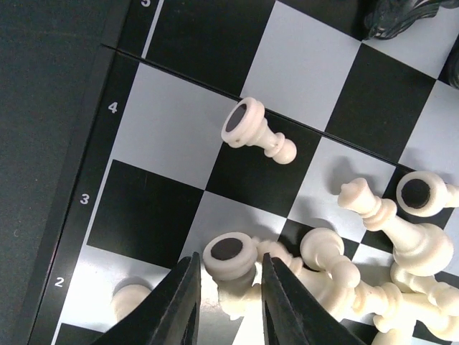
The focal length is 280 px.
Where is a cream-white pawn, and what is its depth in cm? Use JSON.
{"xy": [423, 247], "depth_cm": 9.2}
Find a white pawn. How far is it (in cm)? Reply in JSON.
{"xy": [323, 246], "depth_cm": 9.6}
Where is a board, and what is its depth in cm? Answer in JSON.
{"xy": [367, 109], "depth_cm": 9.7}
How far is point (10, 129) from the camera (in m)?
0.099
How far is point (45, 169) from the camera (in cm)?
10.3
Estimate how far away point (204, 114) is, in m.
0.091
